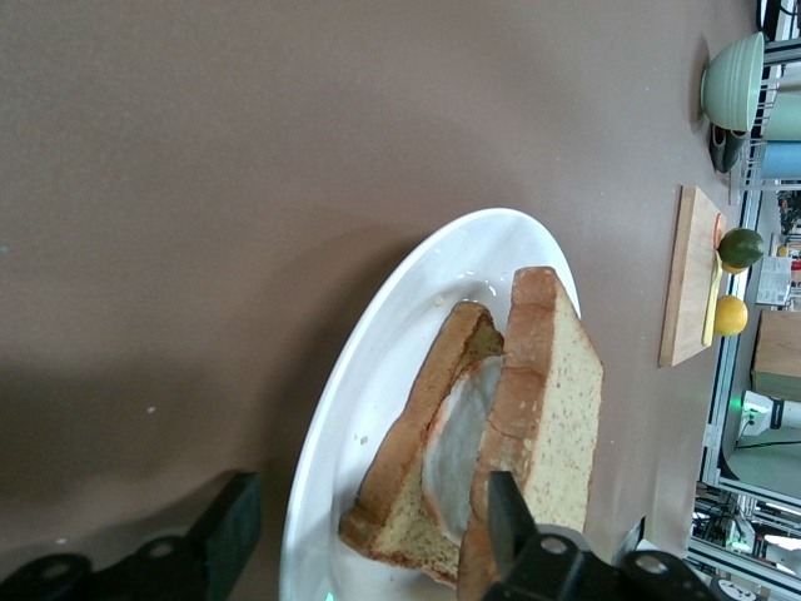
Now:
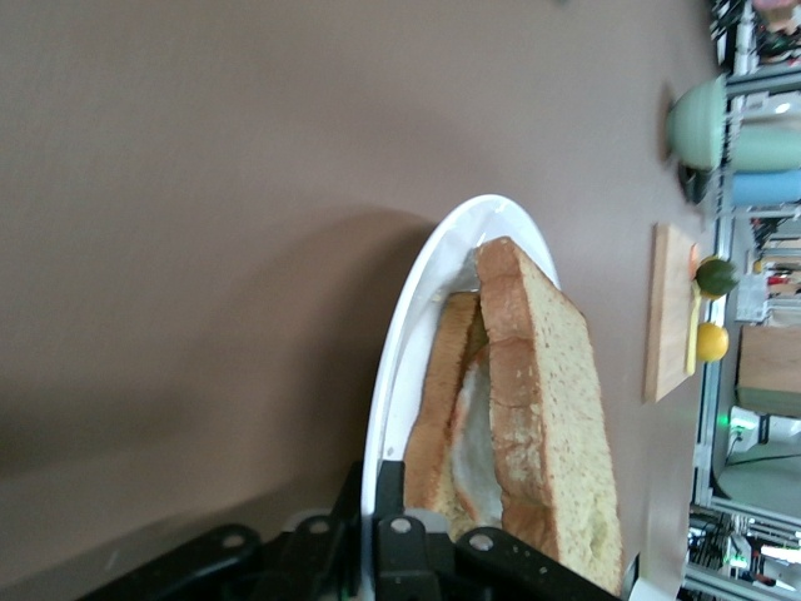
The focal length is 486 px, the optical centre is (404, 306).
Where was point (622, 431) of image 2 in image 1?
[636, 392]
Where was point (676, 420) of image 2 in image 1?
[689, 392]
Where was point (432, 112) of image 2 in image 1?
[466, 25]
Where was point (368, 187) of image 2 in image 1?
[400, 91]
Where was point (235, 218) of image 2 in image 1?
[272, 97]
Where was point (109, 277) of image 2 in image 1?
[151, 133]
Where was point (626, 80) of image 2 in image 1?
[662, 29]
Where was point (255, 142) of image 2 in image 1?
[293, 22]
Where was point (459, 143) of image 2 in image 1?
[491, 63]
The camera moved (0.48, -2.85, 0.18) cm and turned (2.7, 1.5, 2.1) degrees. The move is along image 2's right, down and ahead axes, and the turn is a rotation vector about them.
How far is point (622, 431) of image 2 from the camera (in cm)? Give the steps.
In image 1: (636, 392)
Lens distortion: small
With the camera's turn undone = (636, 392) rotated by (-2.7, -1.5, -2.1) degrees = (626, 406)
Disparity in y = 406 - 431 = -25 px
Pixels from centre = 406 - 306 = 100 px
Depth = (focal length * move down - pixels from centre * move ahead) / disparity = (486 * (-2.85) - 100 * 0.18) / (-25) = (-1385.1 - 18) / (-25) = -1403.1 / (-25) = 56.1 cm
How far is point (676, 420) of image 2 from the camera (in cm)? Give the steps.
In image 1: (689, 392)
Lens distortion: small
With the camera's turn undone = (689, 392) rotated by (-2.7, -1.5, -2.1) degrees = (678, 404)
Disparity in y = 404 - 420 = -16 px
Pixels from centre = 404 - 306 = 98 px
Depth = (focal length * move down - pixels from centre * move ahead) / disparity = (486 * (-2.85) - 98 * 0.18) / (-16) = (-1385.1 - 17.64) / (-16) = -1402.74 / (-16) = 87.7 cm
